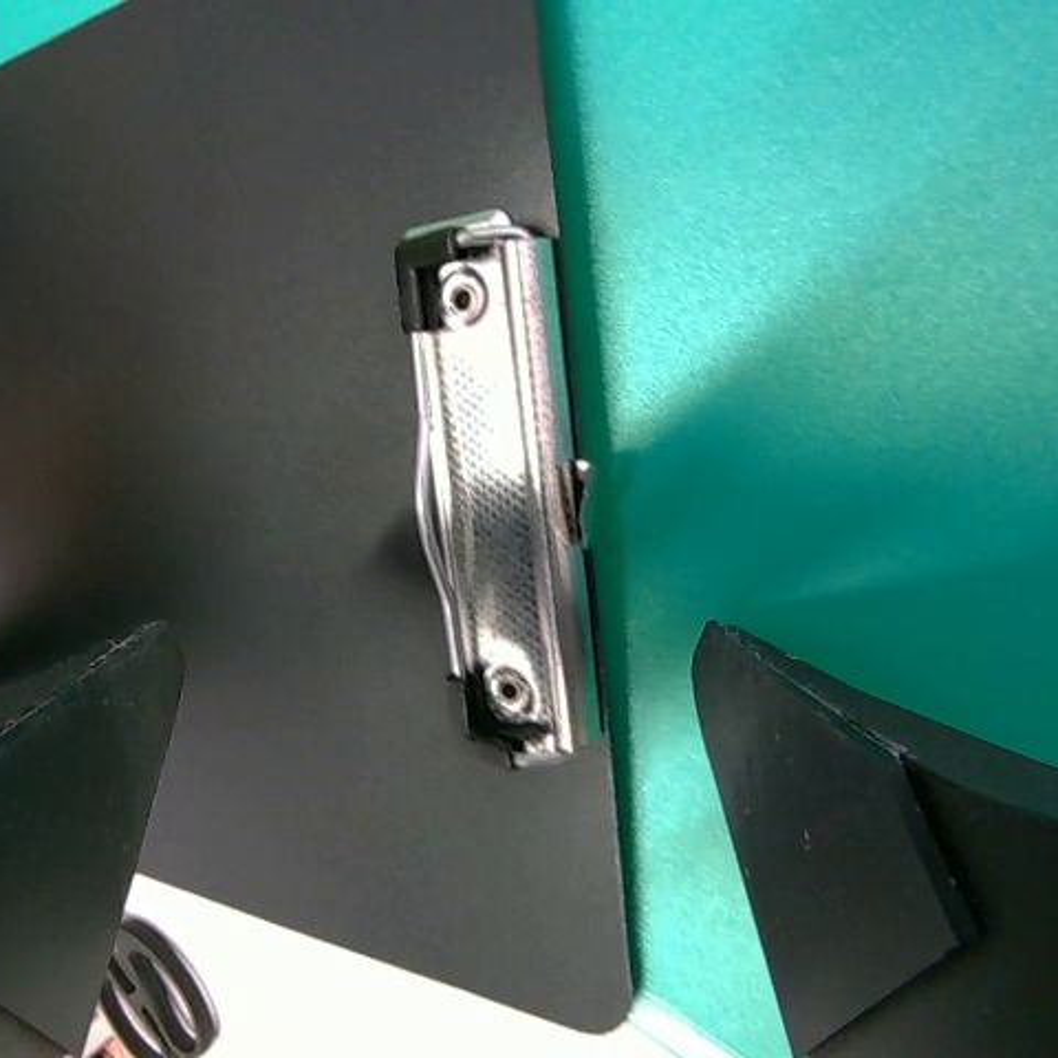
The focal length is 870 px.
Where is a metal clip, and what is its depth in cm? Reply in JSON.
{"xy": [501, 516], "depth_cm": 15.3}
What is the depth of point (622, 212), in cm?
14.1
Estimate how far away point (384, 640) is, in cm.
19.7
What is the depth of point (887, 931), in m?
0.084
